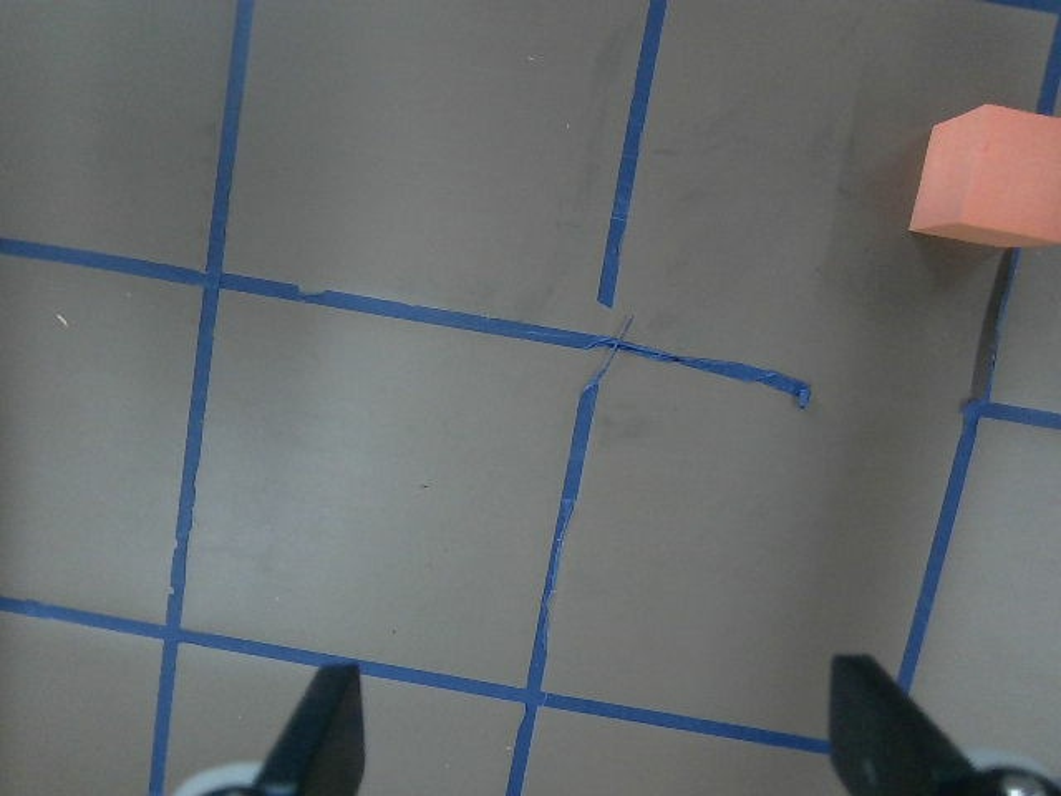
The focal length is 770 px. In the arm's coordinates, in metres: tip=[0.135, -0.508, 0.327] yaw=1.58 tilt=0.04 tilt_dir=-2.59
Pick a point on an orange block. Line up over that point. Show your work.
Orange block: at (988, 189)
Spot straight below the gripper: (569, 456)
Gap right in the image ≈ 0.221 m
Gap up in the image ≈ 0.146 m
Image right, in the arm's axes = (cos(yaw), sin(yaw)) = (cos(1.58), sin(1.58)) = (-0.009, 1.000)
Image up, in the arm's axes = (-sin(yaw), cos(yaw)) = (-1.000, -0.009)
Move = gap right × image right + gap up × image up = 0.221 × (-0.009, 1.000) + 0.146 × (-1.000, -0.009) = (-0.148, 0.220) m
New position = tip + move = (0.135, -0.508) + (-0.148, 0.220) = (-0.013, -0.288) m
Length of the move = √((-0.148)² + 0.220²) = 0.265 m
Lined up already (within 0.02 m)? 0.265 ≥ 0.02, so no
